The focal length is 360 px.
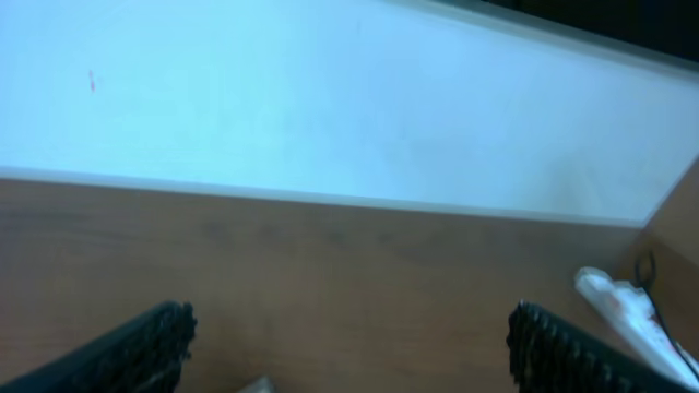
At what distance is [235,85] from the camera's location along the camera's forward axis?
0.540 m

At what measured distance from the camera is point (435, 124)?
65.4cm

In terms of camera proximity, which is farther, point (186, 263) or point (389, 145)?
point (389, 145)

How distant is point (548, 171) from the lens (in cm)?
77.9

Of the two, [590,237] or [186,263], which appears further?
[590,237]

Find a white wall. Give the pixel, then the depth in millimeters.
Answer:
(329, 99), 584 millimeters

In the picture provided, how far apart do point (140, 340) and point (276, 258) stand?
0.460 metres

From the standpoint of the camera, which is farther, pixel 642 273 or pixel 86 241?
pixel 642 273

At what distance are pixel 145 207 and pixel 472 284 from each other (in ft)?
1.766

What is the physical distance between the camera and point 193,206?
0.581 meters

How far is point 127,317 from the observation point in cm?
39.3

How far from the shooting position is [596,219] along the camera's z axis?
2.972 ft

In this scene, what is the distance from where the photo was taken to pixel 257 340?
409 mm

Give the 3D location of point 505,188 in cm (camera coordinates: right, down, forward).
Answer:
(33.5, -1.9, 77.7)

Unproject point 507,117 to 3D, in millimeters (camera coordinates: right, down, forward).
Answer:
(297, -153, 679)

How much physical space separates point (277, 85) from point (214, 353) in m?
0.386

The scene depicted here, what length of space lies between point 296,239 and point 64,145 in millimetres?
379

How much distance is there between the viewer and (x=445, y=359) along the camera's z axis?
0.447 m
